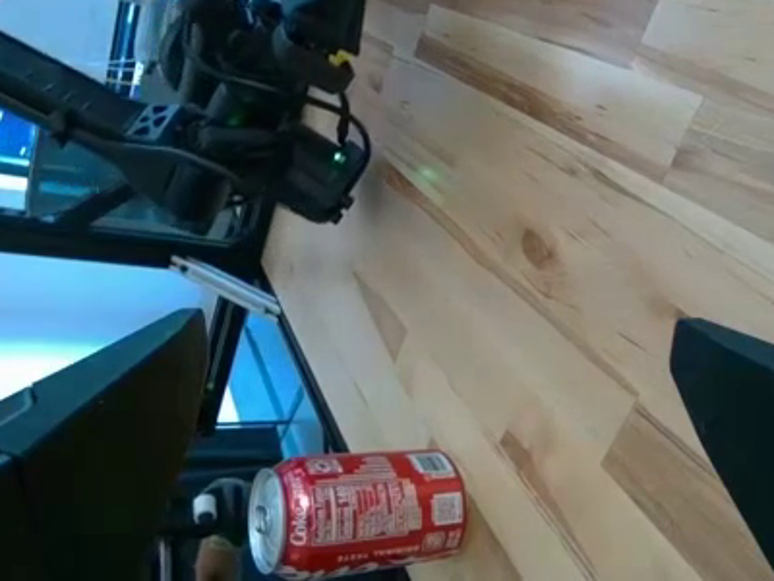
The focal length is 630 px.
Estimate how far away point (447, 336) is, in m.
0.434
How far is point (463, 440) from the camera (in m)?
0.405
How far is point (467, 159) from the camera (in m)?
0.439
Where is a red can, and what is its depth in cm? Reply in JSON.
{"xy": [355, 514], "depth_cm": 34.7}
